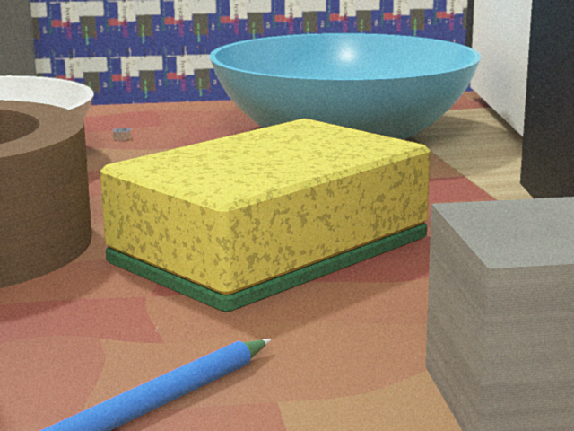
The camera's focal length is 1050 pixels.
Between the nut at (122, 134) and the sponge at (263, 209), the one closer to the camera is the sponge.
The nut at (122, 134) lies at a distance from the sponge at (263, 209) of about 9.6 inches.
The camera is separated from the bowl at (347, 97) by 20.2 inches.
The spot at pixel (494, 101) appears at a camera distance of 24.0 inches.
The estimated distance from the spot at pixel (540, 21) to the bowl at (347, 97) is 4.0 inches.
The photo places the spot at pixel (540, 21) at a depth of 18.0 inches.
